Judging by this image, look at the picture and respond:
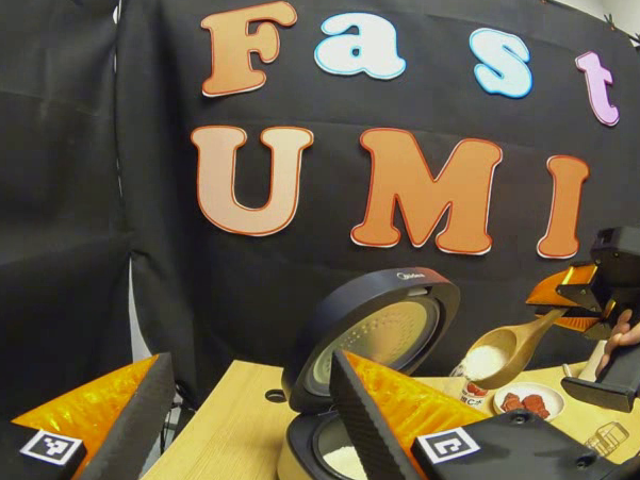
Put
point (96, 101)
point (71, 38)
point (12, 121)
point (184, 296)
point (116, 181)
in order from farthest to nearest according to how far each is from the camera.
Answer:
point (184, 296) > point (116, 181) > point (96, 101) > point (71, 38) > point (12, 121)

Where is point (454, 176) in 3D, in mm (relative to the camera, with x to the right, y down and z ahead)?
(327, -163, 759)

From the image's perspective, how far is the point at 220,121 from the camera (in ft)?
2.594

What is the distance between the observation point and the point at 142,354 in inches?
38.90

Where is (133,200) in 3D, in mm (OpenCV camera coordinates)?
(-526, -123, 855)

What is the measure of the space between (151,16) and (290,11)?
44.6cm

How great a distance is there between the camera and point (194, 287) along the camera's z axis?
0.973 meters

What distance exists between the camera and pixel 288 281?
0.864m

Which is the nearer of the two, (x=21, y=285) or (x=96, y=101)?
(x=21, y=285)

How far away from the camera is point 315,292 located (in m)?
0.856

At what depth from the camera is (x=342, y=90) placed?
2.472ft

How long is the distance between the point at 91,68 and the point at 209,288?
2.619 feet

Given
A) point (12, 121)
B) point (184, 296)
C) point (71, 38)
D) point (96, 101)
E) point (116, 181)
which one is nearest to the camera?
point (12, 121)

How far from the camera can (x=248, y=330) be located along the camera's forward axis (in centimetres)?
92.0

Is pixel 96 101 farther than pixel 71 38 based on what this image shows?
Yes

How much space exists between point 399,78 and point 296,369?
29.78 inches

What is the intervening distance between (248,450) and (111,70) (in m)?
1.140

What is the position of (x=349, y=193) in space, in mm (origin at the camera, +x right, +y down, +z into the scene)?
(72, -122, 788)

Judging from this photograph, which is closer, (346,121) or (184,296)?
(346,121)

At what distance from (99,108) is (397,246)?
2.911 ft

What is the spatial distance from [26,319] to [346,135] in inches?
33.84

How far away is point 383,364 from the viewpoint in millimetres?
450

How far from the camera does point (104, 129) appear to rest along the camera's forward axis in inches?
29.60
